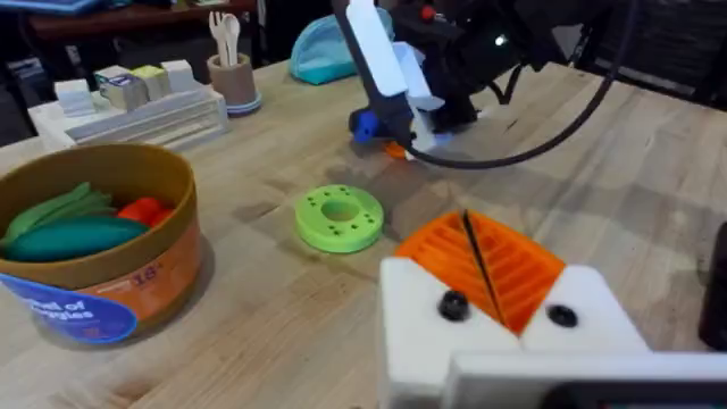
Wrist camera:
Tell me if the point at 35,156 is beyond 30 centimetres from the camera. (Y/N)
Y
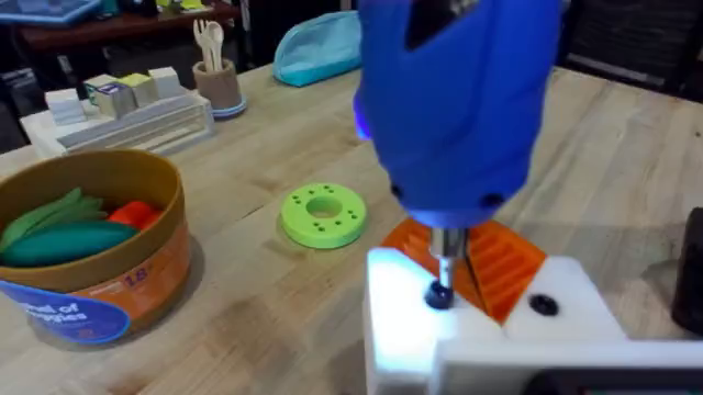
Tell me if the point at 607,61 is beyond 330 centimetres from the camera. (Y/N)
N
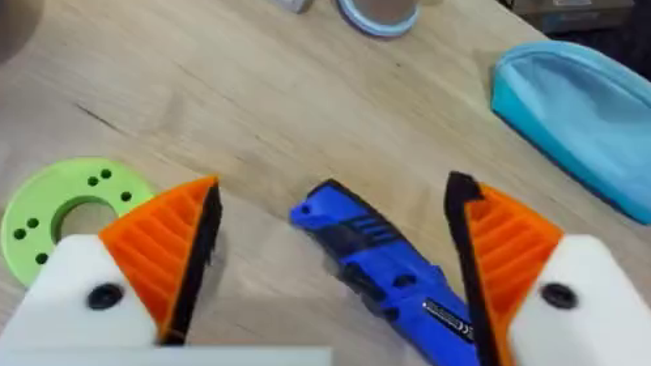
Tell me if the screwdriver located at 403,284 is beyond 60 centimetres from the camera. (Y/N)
N
